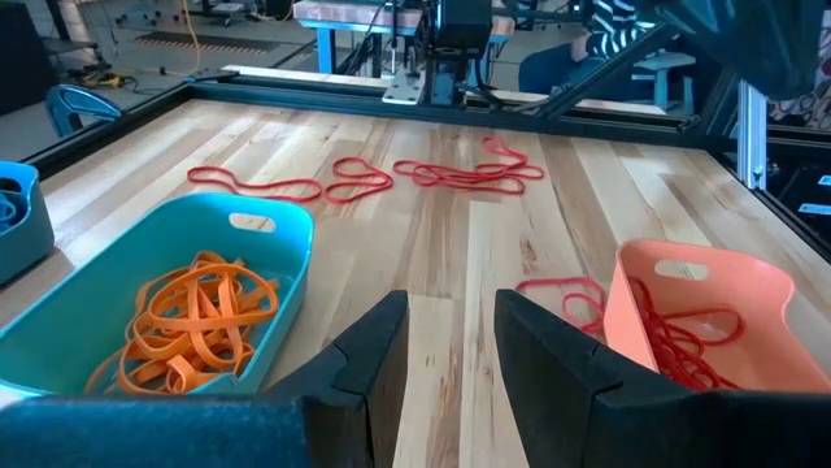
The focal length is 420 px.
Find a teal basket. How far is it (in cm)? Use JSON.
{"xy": [27, 239], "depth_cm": 28.7}
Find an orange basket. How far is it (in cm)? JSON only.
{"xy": [766, 362], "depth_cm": 24.7}
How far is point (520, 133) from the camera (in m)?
0.570
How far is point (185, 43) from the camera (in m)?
4.343
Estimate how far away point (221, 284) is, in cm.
25.3
